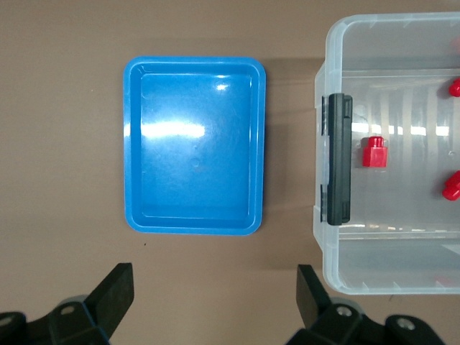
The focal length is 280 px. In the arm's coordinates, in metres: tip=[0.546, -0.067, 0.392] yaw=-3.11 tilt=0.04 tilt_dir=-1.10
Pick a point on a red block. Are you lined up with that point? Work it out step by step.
Red block: pixel (376, 152)
Spot straight below the gripper: (231, 197)
Offset right in the image ≈ 0.266 m
Offset up in the image ≈ 0.082 m
Image right, in the arm's axes = (cos(yaw), sin(yaw)) = (cos(-3.11), sin(-3.11)) = (-1.000, -0.032)
Image up, in the arm's axes = (-sin(yaw), cos(yaw)) = (0.032, -1.000)
Move = offset right × image right + offset up × image up = 0.266 × (-1.000, -0.032) + 0.082 × (0.032, -1.000) = (-0.263, -0.091) m
Goal = tip + move = (0.546, -0.067) + (-0.263, -0.091) = (0.283, -0.158) m
Length of the move = √((-0.263)² + (-0.091)²) = 0.278 m
Lined up (within 0.02 m)? 0.278 ≥ 0.02, so no
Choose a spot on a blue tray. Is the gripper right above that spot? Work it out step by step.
Blue tray: pixel (195, 109)
Spot straight below the gripper: (231, 197)
Offset right in the image ≈ -0.065 m
Offset up in the image ≈ 0.174 m
Image right, in the arm's axes = (cos(yaw), sin(yaw)) = (cos(-3.11), sin(-3.11)) = (-1.000, -0.032)
Image up, in the arm's axes = (-sin(yaw), cos(yaw)) = (0.032, -1.000)
Move = offset right × image right + offset up × image up = -0.065 × (-1.000, -0.032) + 0.174 × (0.032, -1.000) = (0.071, -0.172) m
Goal = tip + move = (0.546, -0.067) + (0.071, -0.172) = (0.617, -0.239) m
Length of the move = √(0.071² + (-0.172)²) = 0.186 m
Lined up (within 0.02 m)? 0.186 ≥ 0.02, so no
